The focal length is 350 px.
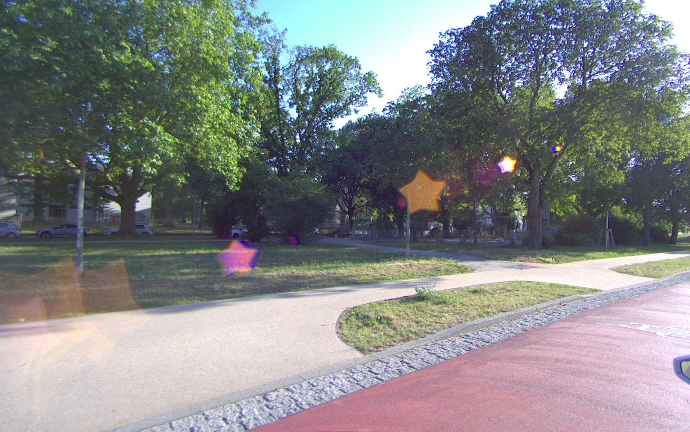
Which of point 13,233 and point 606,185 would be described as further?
point 13,233

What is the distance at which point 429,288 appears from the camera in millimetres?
7916

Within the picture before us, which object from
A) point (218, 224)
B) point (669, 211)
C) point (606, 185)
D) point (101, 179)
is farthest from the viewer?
point (669, 211)

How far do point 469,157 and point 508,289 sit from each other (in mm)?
11507

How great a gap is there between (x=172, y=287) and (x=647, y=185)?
123ft

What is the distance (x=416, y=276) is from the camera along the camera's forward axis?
10.4m

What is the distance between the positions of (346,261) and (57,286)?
807 cm

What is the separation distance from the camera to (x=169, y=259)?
13.0 m

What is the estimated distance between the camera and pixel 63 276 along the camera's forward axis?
27.5 ft

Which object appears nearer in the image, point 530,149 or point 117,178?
point 530,149

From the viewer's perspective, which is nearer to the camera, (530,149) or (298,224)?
(530,149)

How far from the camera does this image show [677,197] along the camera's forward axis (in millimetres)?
36142

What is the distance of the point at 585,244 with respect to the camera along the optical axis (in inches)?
955

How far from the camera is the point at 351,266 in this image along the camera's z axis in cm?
1120

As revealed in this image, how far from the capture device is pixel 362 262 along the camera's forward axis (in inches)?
502

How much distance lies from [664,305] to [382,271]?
21.0ft

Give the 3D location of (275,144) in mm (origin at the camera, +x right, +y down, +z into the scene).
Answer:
(-6916, -6868, 33978)

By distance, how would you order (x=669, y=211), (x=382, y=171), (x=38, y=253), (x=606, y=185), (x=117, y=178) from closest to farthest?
(x=382, y=171), (x=38, y=253), (x=606, y=185), (x=117, y=178), (x=669, y=211)

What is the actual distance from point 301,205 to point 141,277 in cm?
1294

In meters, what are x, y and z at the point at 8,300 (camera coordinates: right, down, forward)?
(-5.70, 1.32, 5.96)

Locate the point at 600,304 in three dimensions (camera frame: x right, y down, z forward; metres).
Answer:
(5.17, 1.67, 7.24)

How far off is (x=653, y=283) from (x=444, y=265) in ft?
19.8

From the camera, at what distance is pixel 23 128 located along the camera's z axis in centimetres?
735
